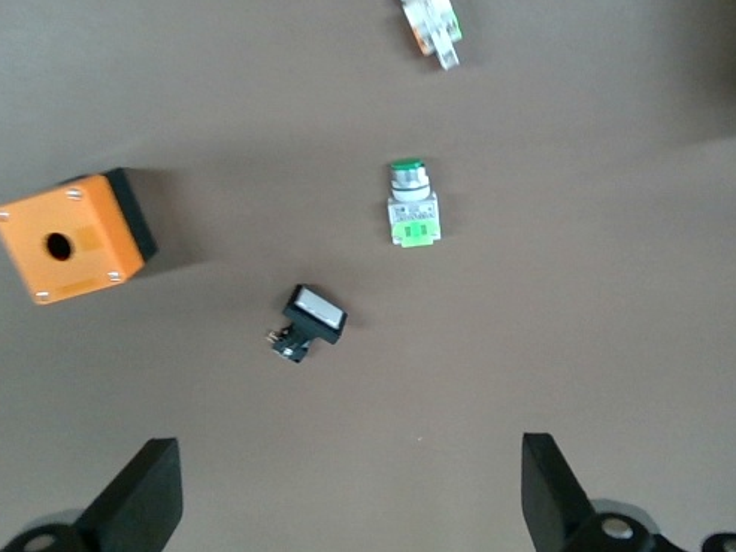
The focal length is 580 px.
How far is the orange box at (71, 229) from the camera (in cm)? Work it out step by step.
Actual size ≈ 7.7 cm
Edge pixels: (57, 187), (93, 290)
Size in the image = √((93 - 57)² + (290 - 187)²) = 109 px
Depth = focal length × actual size / size in the image = 580 × 7.7 / 109 = 41.0 cm
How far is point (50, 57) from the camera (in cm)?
42.7
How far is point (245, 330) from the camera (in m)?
0.50
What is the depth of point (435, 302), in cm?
48.9
